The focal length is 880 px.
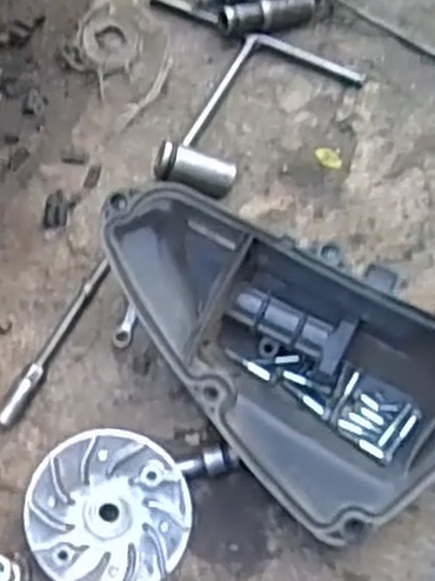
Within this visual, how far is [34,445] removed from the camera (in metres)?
0.62

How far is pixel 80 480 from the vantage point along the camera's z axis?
59.0cm

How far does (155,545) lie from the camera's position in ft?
1.94

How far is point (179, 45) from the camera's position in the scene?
73.1cm

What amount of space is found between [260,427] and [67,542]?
0.498 feet

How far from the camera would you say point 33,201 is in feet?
2.27

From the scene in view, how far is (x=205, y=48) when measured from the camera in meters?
0.73

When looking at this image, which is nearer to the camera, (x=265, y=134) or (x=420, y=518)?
(x=420, y=518)

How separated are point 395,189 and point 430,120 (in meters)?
0.07

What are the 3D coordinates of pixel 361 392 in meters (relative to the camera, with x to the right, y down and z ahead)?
(0.102, 0.073, 0.627)

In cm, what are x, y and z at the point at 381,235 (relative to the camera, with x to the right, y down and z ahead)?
(12.4, -4.1, 67.8)

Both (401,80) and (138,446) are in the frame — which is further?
(401,80)

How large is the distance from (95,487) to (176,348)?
11.1cm

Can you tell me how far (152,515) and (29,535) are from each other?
83 mm

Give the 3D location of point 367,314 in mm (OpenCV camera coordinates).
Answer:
(105, 17, 622)

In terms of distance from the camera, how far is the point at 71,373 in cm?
63.7

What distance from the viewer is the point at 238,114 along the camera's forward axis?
710mm

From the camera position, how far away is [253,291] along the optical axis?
63.2 cm

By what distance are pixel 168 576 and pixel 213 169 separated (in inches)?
11.55

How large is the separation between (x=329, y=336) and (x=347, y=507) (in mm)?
113

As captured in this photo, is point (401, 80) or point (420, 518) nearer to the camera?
point (420, 518)
